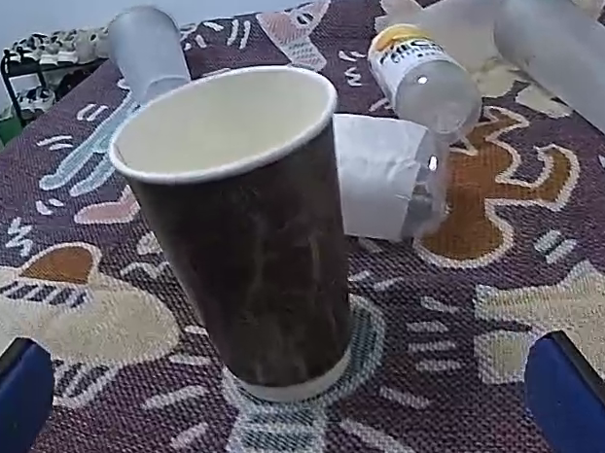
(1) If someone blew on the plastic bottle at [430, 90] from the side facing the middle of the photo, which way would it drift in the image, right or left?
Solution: right
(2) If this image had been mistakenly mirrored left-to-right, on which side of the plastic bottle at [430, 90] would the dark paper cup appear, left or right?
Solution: right
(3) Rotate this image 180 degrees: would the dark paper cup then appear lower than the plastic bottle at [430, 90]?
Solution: no
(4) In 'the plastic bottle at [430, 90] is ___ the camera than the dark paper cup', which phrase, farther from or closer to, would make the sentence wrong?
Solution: closer to
